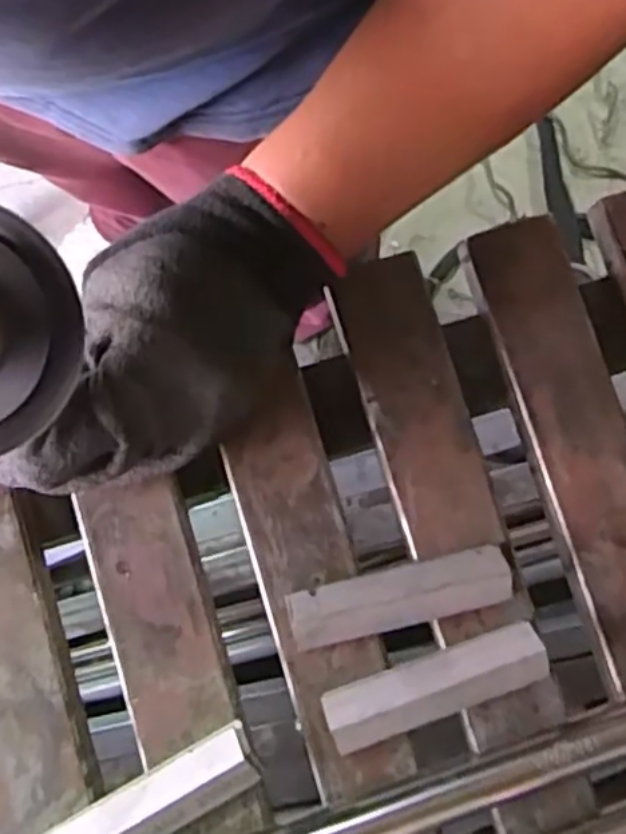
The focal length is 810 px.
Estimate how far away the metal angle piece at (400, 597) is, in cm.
38.3
